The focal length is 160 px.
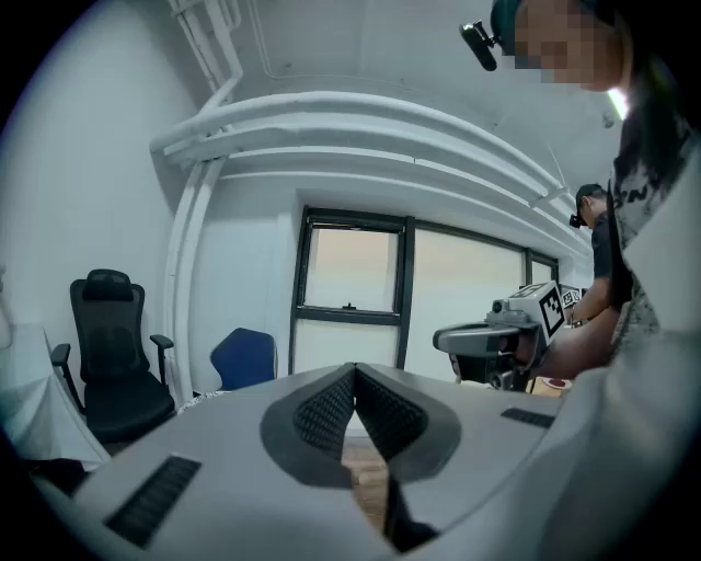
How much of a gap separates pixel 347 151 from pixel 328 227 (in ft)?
1.980

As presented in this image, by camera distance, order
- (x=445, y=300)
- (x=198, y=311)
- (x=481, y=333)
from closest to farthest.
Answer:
(x=481, y=333)
(x=198, y=311)
(x=445, y=300)

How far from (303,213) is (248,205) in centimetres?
44.8

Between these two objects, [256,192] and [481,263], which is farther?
[481,263]

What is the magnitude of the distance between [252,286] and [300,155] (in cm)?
99.7

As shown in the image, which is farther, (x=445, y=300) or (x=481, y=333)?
(x=445, y=300)

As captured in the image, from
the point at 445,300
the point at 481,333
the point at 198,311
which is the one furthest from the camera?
the point at 445,300

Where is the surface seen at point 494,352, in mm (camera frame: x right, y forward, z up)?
(172, 152, -86)

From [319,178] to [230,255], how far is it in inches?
33.68

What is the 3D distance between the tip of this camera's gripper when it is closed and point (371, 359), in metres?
1.401

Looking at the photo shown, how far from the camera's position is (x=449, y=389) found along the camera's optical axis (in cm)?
6.5

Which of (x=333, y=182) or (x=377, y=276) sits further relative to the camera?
(x=377, y=276)

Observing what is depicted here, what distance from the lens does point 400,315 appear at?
131.4cm

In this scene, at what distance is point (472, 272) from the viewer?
4.729ft

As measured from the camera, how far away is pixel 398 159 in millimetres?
991

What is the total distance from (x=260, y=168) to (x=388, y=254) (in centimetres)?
129.9

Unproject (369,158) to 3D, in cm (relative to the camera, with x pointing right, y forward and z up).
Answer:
(13.2, 101.1, 87.1)

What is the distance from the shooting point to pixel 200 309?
993 millimetres

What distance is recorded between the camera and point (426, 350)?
1358 millimetres

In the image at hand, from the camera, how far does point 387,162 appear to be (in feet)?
3.407

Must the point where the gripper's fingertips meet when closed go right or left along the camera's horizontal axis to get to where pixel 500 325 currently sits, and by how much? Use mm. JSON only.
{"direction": "right", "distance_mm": 209}

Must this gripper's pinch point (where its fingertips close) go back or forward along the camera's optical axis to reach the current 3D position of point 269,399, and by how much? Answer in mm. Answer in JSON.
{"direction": "back", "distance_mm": 50}

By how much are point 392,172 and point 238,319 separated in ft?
5.126

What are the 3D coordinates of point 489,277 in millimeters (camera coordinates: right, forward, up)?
(1457, 1451, 34)

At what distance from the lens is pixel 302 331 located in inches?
52.27

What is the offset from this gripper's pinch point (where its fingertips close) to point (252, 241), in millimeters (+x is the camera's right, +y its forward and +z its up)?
(-698, 933, 330)

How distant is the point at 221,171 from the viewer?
1040 mm
